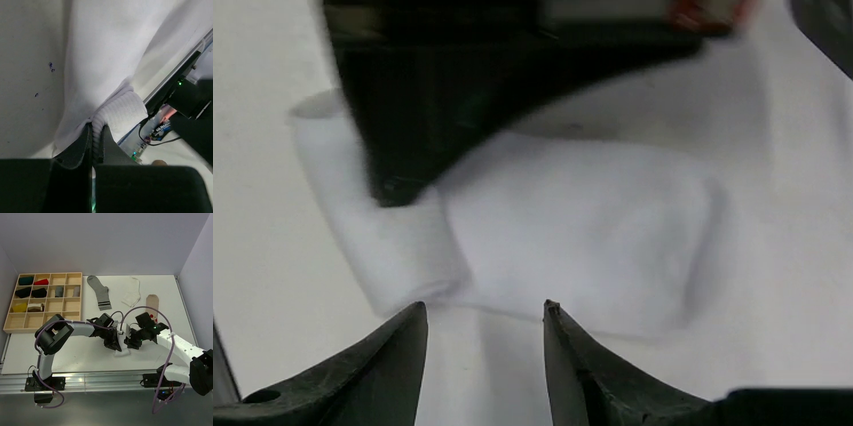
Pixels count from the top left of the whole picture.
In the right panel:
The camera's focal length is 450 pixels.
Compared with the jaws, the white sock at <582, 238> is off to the right.
